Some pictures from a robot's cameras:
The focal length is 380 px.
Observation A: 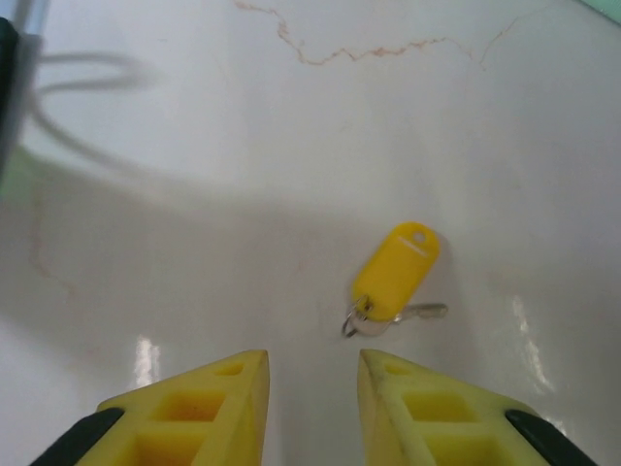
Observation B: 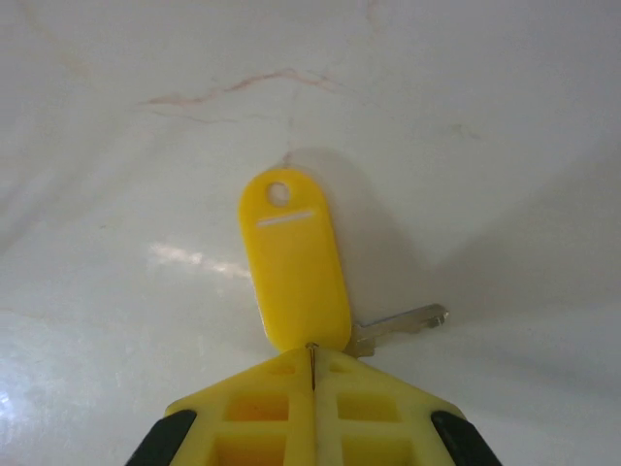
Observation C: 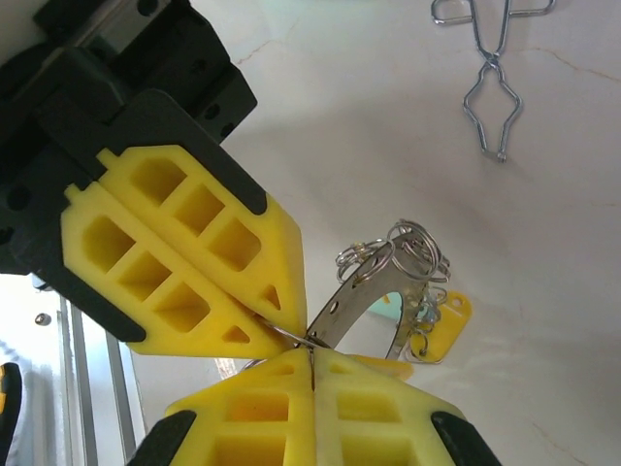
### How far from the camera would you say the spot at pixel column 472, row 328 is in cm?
About 23.0 centimetres.

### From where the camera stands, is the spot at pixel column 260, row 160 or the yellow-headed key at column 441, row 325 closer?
The yellow-headed key at column 441, row 325, it seems.

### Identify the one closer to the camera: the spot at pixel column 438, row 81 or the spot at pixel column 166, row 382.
Going with the spot at pixel column 166, row 382.

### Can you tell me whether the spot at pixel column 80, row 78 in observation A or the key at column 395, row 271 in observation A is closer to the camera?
The key at column 395, row 271 in observation A sits closer.

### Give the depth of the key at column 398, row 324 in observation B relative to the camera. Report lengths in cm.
About 9.5 centimetres from the camera.

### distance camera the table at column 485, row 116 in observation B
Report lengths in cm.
About 7.9 centimetres.

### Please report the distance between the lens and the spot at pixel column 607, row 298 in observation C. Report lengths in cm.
The spot at pixel column 607, row 298 in observation C sits about 21.7 centimetres away.

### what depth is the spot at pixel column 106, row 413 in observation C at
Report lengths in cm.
The camera is 27.3 centimetres from the spot at pixel column 106, row 413 in observation C.

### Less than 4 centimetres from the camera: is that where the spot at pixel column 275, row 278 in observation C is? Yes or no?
No.

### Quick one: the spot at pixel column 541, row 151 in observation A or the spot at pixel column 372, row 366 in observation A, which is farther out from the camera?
The spot at pixel column 541, row 151 in observation A sits farther back.

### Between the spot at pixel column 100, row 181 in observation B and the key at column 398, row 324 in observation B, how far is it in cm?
The distance is about 8.6 centimetres.

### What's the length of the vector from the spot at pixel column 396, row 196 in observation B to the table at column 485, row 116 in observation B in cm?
2.5 centimetres or so.

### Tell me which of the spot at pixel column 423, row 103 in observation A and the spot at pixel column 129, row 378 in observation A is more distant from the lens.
the spot at pixel column 423, row 103 in observation A

